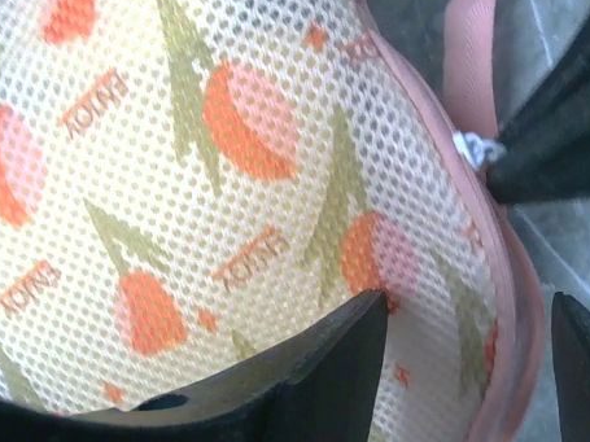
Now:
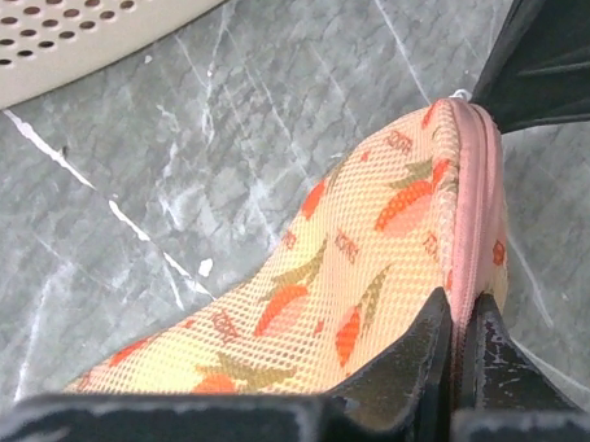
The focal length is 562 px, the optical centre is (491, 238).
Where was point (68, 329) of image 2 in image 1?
out of view
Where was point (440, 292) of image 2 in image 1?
moved
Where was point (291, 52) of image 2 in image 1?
out of view
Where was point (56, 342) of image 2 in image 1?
out of view
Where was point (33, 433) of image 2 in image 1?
on the gripper
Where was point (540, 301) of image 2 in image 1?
hidden
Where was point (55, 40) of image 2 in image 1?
out of view
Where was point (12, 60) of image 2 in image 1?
out of view
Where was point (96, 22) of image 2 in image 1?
out of view
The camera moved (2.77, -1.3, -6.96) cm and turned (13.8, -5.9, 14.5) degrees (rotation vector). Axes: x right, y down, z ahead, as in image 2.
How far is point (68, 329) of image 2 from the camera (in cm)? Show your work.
In image 1: out of view, so can't triangulate
Estimated depth: about 27.3 cm
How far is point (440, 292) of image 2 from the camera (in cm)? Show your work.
In image 1: it moved, so can't triangulate
Estimated depth: about 13.5 cm
